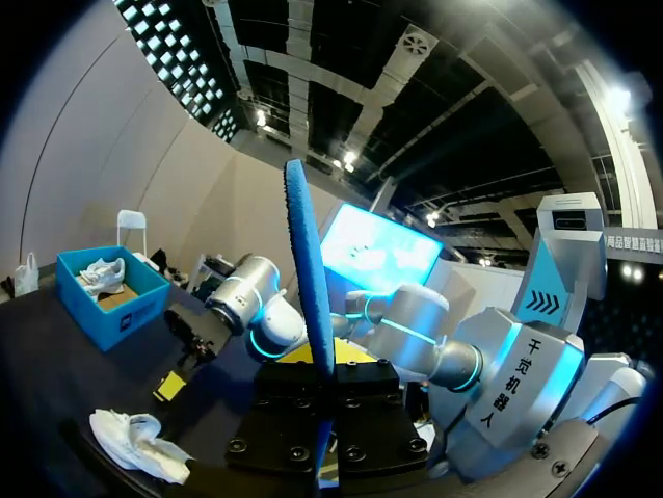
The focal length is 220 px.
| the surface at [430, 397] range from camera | 18.5 inches |
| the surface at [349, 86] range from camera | 155.9 inches |
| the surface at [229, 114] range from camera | 235.3 inches |
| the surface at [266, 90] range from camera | 204.1 inches |
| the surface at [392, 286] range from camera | 68.9 inches |
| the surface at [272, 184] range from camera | 95.2 inches |
